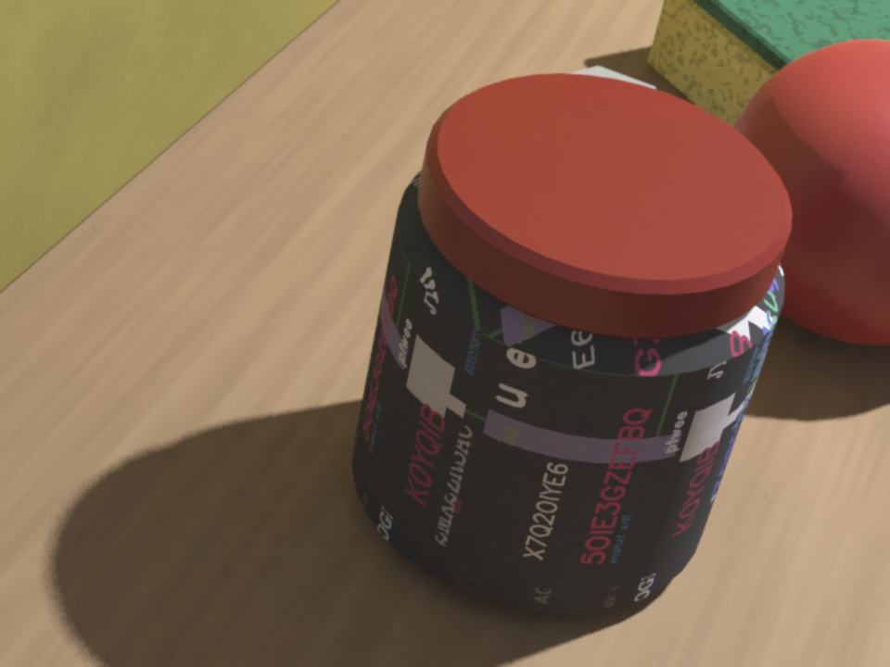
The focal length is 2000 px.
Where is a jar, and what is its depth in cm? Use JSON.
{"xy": [567, 340], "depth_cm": 39.5}
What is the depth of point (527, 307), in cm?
39.4
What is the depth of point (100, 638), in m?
0.419
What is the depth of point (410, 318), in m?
0.415
